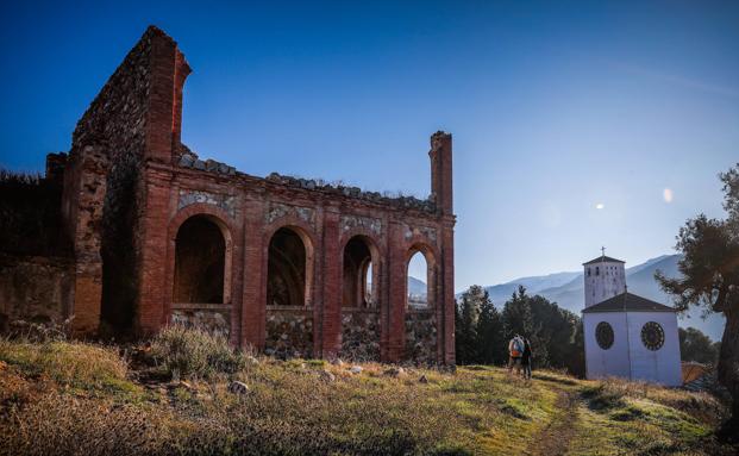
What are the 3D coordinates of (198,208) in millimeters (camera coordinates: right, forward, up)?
(-4628, 13560, 512)

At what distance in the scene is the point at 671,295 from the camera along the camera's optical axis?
19.4 metres

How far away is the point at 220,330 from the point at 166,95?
6415mm

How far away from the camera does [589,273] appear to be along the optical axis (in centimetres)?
5591

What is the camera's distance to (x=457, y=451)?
6.82 meters

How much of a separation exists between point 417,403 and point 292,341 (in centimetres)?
640

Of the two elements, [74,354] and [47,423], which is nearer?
[47,423]

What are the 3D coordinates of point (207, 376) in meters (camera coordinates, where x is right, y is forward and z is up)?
(-3.11, 9.66, -2.86)

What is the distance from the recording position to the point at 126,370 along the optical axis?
30.2 ft

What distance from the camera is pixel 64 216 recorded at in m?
13.2

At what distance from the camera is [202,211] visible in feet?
44.7

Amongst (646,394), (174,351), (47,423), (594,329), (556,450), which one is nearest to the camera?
(47,423)

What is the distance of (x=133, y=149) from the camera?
14.0 m

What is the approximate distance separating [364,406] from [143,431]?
3.86 m

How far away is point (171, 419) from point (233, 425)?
2.57 ft

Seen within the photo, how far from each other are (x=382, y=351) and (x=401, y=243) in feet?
12.7

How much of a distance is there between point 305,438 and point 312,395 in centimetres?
237

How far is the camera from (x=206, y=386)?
28.8 ft

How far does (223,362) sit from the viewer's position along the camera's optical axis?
10.6 metres

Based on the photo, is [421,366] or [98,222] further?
[421,366]

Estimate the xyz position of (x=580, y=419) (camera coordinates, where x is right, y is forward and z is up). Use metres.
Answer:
(4.77, 11.36, -4.34)

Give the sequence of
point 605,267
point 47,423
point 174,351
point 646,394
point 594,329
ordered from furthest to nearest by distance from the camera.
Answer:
point 605,267 → point 594,329 → point 646,394 → point 174,351 → point 47,423

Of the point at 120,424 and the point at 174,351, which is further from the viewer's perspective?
the point at 174,351
